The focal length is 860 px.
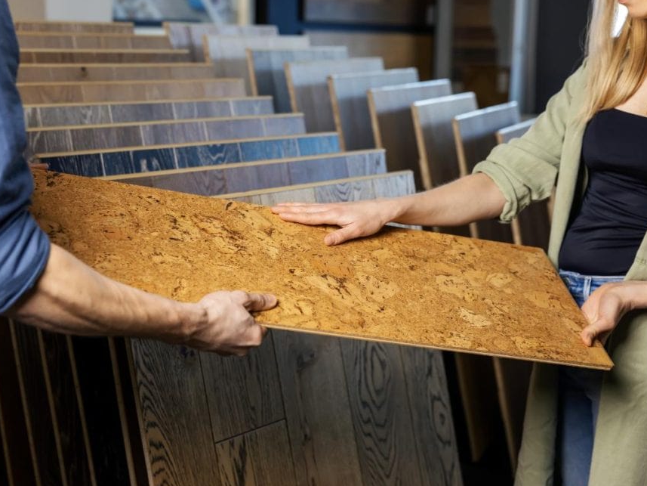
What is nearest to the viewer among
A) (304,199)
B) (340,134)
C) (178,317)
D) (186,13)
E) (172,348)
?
(178,317)

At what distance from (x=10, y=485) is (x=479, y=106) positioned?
5.11 m

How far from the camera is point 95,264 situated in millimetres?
1208

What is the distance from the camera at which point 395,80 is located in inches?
136

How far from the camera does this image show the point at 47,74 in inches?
100

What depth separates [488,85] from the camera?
6422 mm

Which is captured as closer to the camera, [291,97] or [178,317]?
[178,317]

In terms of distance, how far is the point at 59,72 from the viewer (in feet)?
8.45

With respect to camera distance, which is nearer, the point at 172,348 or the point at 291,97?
the point at 172,348

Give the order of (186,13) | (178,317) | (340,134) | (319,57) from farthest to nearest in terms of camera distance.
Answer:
(186,13), (319,57), (340,134), (178,317)

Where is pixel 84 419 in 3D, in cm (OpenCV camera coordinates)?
(-47, 35, 169)

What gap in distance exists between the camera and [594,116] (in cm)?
166

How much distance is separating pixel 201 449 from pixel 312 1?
16.6 feet

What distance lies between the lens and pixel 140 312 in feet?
3.71

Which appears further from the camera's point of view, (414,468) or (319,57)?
(319,57)

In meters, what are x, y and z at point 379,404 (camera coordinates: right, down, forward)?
(0.13, 0.38, 2.04)

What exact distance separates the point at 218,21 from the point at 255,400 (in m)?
4.46

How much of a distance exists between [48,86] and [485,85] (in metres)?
4.62

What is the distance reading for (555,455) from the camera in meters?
1.80

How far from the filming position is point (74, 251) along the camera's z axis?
3.98 ft

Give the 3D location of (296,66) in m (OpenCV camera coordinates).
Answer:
(-0.10, -0.63, 3.06)

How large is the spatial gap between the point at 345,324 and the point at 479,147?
1.74 metres

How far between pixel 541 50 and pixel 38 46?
400cm
